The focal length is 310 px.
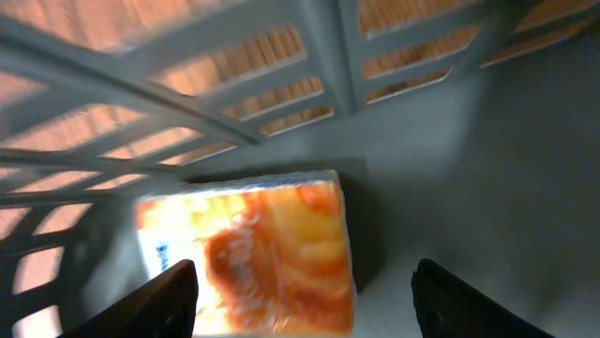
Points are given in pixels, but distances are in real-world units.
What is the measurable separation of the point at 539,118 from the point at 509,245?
0.156 feet

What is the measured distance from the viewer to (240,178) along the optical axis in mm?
125

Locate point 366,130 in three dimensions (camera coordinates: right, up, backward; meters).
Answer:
(0.024, 0.015, -0.117)

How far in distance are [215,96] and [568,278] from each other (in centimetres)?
13.7

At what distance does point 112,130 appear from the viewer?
0.068m

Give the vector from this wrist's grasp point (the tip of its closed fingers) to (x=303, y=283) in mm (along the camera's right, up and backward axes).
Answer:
(1, -2, 0)

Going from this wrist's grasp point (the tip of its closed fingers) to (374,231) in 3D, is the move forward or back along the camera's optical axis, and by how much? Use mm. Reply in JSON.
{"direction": "forward", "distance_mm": 26}

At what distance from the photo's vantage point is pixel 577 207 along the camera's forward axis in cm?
10.9

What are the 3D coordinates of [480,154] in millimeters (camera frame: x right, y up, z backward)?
(66, 6, -112)

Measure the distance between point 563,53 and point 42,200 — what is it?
178 millimetres

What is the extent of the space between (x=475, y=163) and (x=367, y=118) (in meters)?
0.044

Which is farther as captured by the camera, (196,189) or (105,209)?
(105,209)

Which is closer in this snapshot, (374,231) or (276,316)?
(276,316)

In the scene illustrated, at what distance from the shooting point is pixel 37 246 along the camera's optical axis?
10.9cm

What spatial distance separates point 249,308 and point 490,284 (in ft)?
0.301

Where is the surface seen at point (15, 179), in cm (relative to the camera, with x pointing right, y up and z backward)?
(-7.4, -0.3, -7.7)

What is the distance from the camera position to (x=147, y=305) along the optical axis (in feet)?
0.232

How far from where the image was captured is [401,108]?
0.114 meters

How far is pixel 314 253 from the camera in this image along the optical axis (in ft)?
0.310

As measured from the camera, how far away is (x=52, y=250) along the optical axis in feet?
0.384

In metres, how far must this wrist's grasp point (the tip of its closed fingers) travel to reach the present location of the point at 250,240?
0.019

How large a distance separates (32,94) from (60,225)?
92 mm

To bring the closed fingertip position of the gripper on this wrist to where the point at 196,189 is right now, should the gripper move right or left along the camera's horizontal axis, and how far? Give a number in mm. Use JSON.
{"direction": "left", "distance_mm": 35}

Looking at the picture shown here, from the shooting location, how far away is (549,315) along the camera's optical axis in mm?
113
